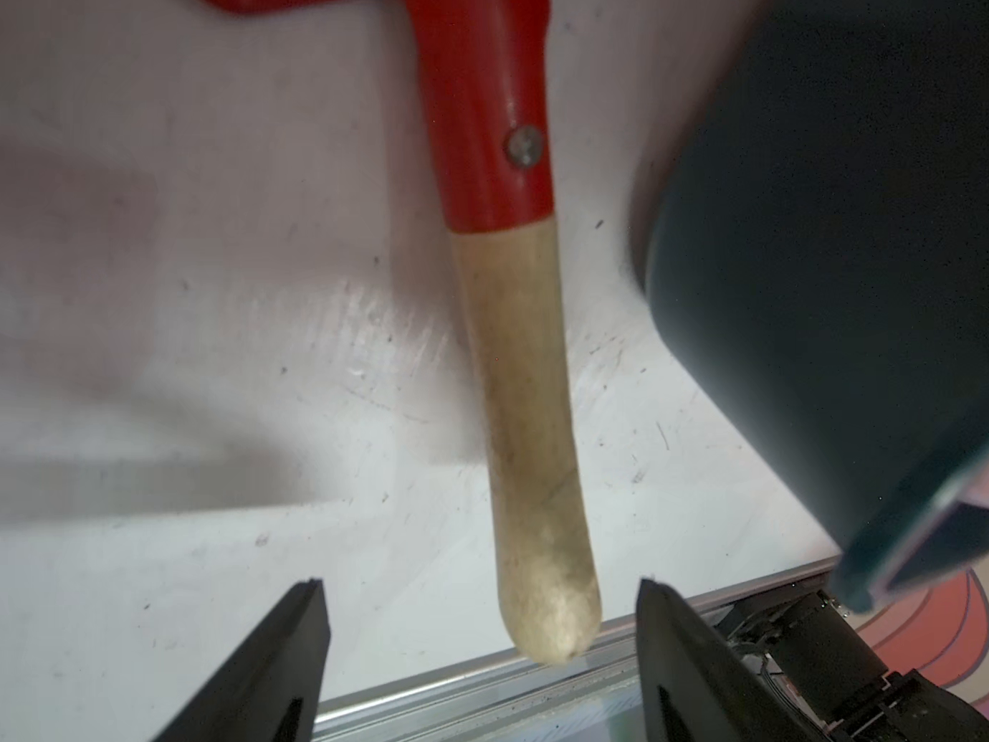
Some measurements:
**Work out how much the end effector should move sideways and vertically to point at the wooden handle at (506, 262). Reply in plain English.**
It needs 0.2 inches right and 2.6 inches up.

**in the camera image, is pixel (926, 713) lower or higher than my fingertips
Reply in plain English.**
Pixel (926, 713) is lower in the camera image.

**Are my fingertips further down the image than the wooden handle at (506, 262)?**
Yes.

